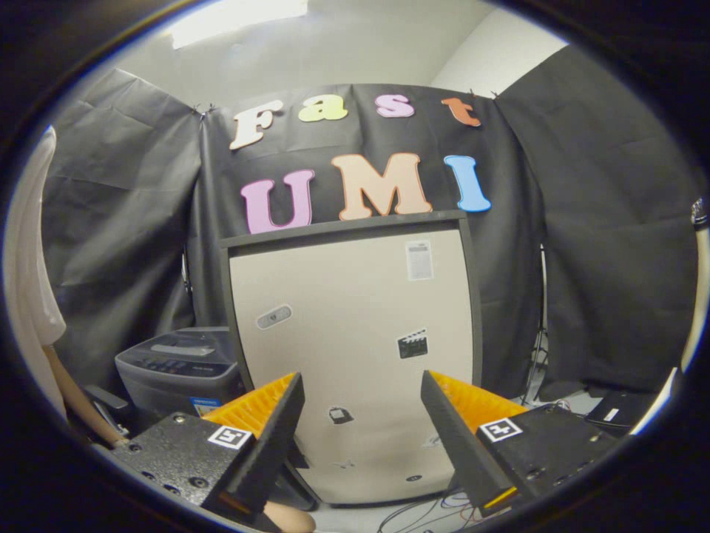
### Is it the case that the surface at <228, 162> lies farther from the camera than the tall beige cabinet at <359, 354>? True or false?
True

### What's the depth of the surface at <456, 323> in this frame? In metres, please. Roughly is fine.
0.26 metres

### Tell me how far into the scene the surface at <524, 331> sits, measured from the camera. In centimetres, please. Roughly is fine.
75 centimetres

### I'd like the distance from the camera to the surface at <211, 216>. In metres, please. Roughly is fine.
0.76 metres

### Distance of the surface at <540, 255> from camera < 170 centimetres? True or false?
True

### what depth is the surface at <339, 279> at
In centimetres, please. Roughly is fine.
26 centimetres

